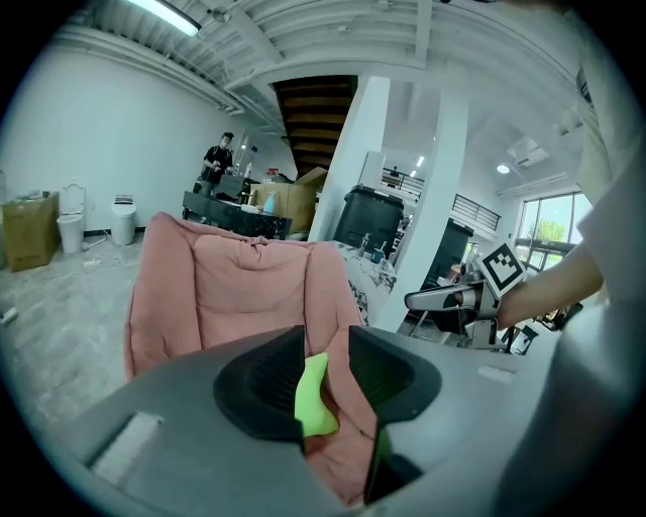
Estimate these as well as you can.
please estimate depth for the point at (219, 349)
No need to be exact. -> Looks like 0.06 m.
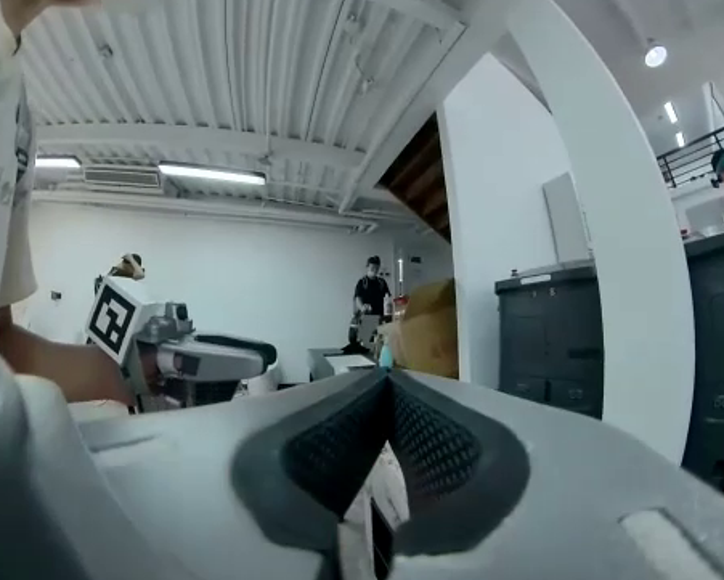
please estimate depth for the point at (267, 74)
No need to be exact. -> Looks like 1.38 m.
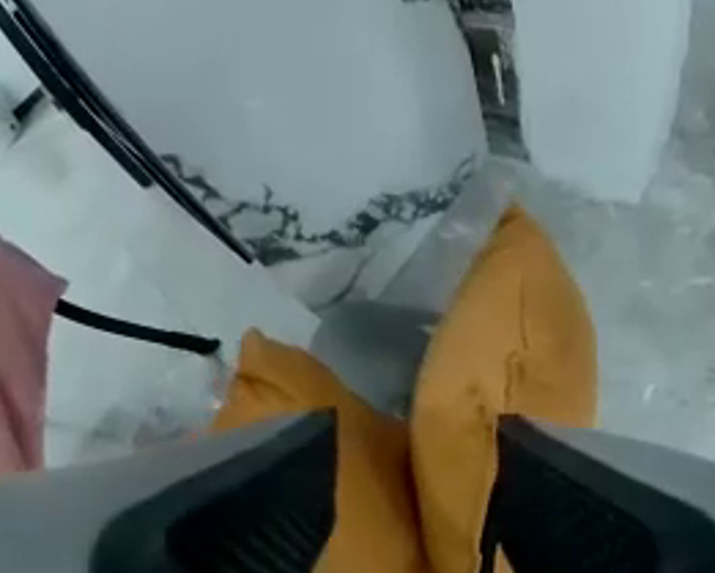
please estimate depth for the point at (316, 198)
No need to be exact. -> Looks like 0.50 m.
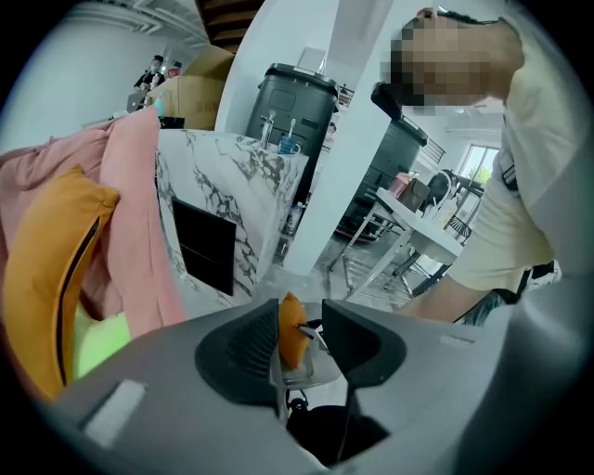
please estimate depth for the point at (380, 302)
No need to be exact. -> Looks like 1.09 m.
